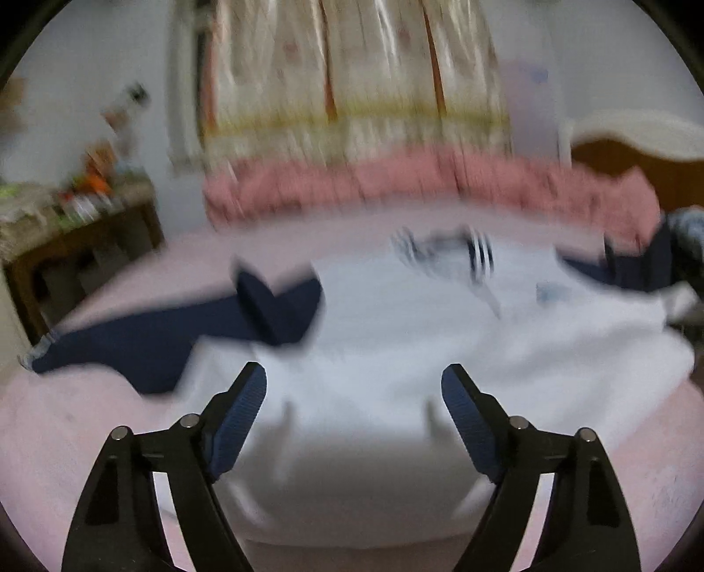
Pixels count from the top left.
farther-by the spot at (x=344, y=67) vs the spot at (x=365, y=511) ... 787 mm
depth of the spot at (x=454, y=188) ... 918 mm
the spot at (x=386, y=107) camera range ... 937 mm
